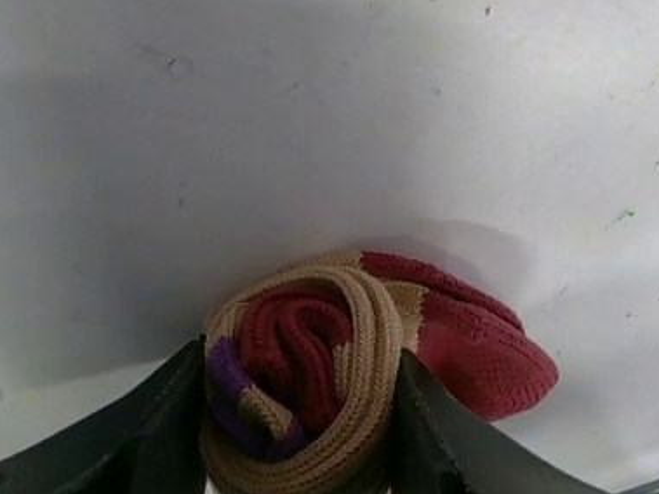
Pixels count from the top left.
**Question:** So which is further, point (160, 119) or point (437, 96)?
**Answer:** Point (437, 96).

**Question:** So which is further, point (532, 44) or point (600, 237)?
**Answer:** Point (600, 237).

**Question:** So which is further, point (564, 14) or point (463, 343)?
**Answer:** Point (463, 343).

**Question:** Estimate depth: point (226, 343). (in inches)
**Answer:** Around 5.2 inches.

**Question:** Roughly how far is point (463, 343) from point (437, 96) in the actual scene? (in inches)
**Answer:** Around 2.3 inches.

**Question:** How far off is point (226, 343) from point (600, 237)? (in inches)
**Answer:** Around 4.9 inches.

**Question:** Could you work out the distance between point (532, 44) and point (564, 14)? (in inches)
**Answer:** Around 0.3 inches.

